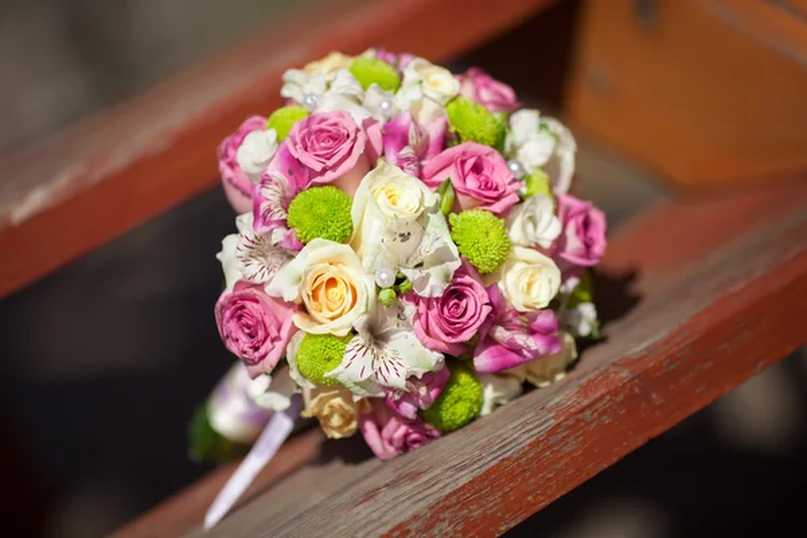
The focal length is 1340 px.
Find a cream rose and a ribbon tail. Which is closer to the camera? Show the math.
Cream rose: at (326, 288), depth ≈ 68.0 cm
Ribbon tail: at (253, 463), depth ≈ 81.2 cm
Compare the depths: 68.0 < 81.2
Closer: cream rose
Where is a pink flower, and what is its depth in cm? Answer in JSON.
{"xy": [254, 326], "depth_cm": 69.2}
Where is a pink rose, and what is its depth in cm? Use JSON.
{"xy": [232, 167], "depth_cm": 75.1}
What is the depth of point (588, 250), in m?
0.754
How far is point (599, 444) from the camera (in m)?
0.686
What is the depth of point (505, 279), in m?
0.715
